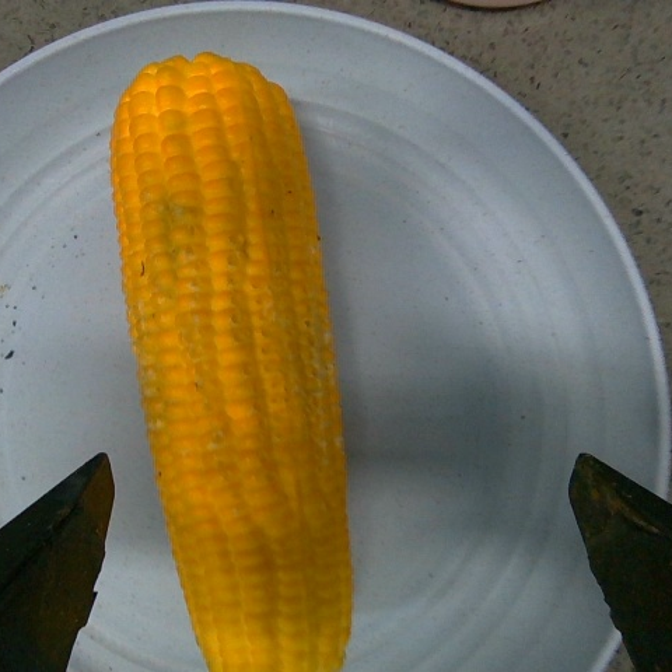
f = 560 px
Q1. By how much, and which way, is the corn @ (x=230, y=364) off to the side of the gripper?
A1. Looks like 20 mm left.

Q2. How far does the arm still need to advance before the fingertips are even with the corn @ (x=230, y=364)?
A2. Close to 26 mm.

